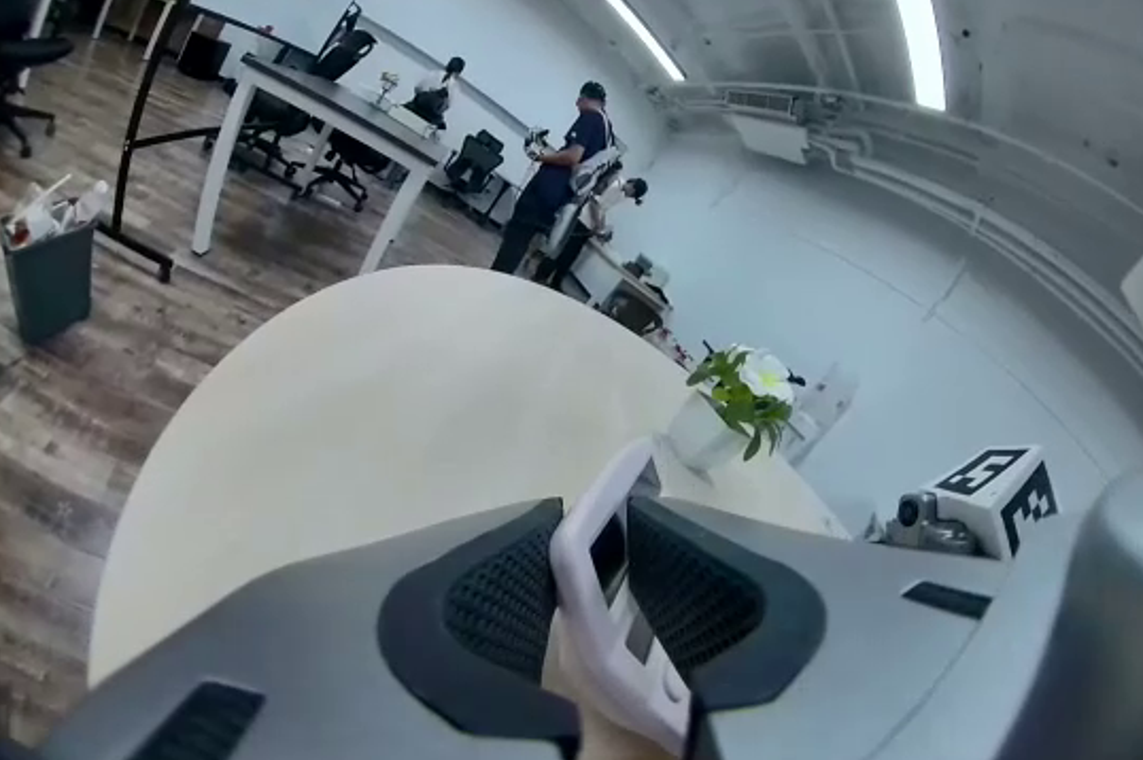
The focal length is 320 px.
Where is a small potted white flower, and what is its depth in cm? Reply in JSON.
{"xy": [742, 402], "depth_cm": 30.5}
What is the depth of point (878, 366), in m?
2.11
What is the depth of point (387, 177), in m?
3.05
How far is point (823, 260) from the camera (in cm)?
269.4
